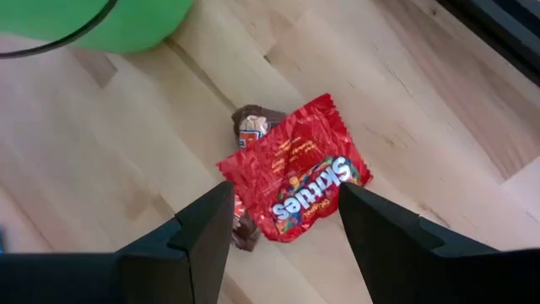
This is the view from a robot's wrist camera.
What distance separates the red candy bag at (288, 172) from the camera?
17.5 cm
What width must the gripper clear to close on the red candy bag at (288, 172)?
8.1 cm
